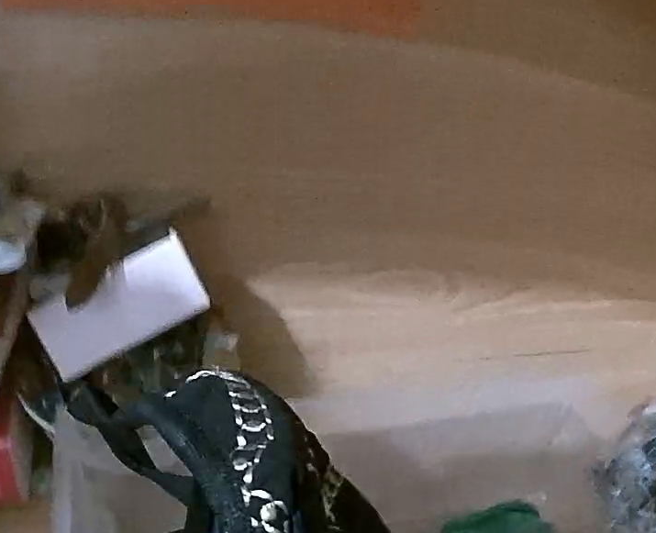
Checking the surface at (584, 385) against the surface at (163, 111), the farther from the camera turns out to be the surface at (584, 385).
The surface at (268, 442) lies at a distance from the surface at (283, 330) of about 231mm.
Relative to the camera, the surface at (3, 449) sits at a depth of 192mm.
